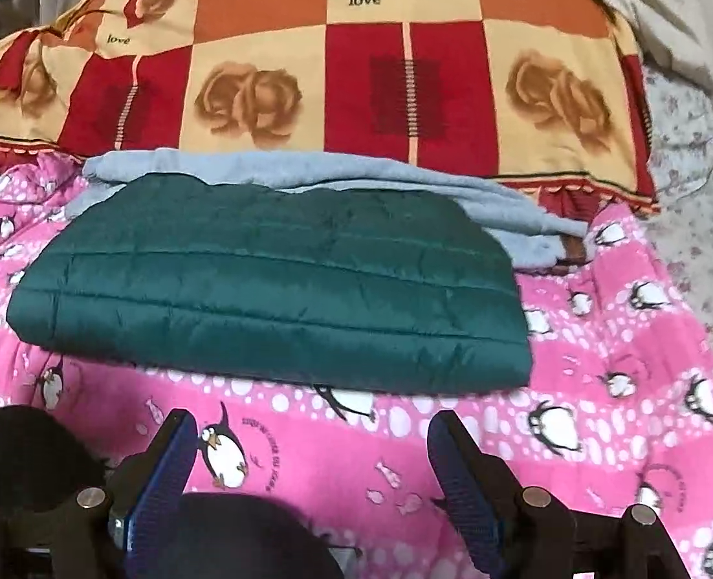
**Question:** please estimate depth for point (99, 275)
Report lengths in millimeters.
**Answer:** It's about 283 mm away.

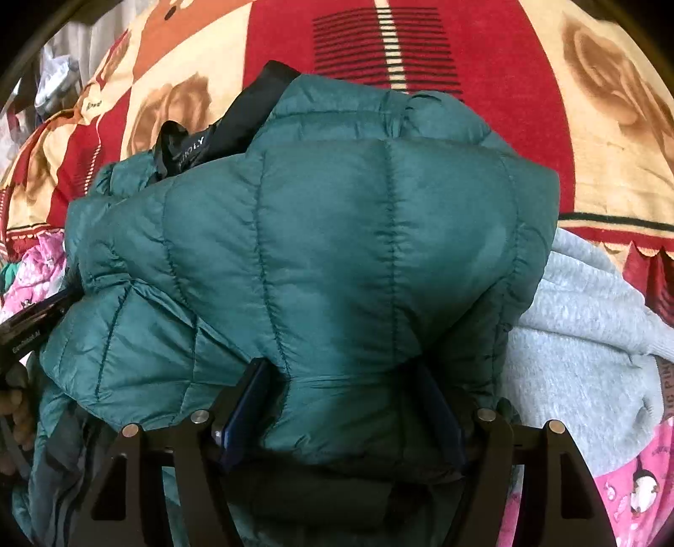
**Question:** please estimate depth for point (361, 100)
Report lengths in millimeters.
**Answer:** It's about 128 mm away.

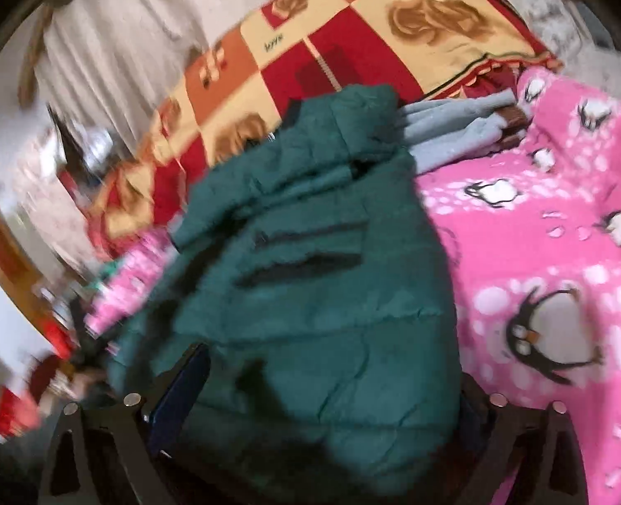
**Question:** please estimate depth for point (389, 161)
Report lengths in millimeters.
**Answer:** It's about 280 mm away.

